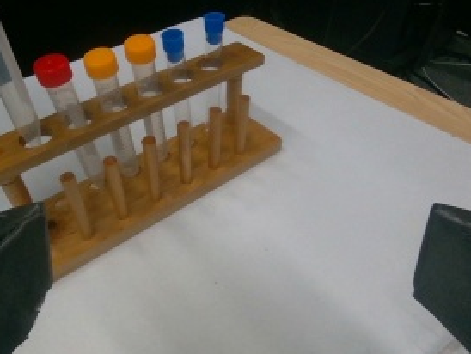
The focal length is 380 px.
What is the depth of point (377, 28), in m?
1.39
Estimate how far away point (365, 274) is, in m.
0.26
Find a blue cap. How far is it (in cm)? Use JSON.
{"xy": [172, 36], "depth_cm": 26.3}
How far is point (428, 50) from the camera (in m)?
1.53
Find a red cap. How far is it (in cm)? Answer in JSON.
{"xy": [50, 67], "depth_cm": 21.7}
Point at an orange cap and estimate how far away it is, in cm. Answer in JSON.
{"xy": [98, 59], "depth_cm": 23.4}
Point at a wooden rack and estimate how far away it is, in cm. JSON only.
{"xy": [97, 217], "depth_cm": 29.0}
